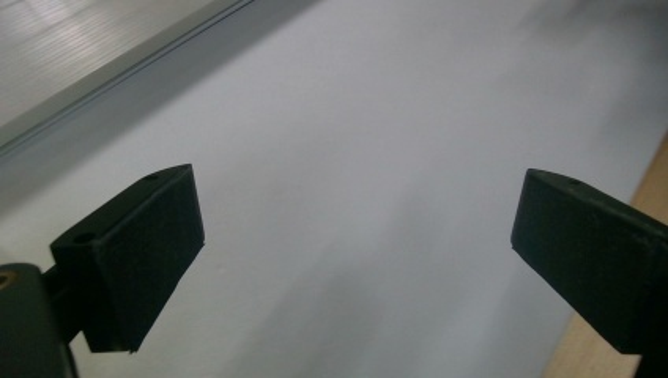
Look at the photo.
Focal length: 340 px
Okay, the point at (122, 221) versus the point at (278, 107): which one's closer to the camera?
The point at (122, 221).
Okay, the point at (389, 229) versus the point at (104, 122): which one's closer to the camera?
The point at (389, 229).
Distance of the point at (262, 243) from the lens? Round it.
6 inches.
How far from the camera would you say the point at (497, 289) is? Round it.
6 inches.
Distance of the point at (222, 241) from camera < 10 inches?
Yes.
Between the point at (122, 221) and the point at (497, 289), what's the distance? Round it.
5 inches.
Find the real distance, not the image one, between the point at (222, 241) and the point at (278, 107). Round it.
3 inches.
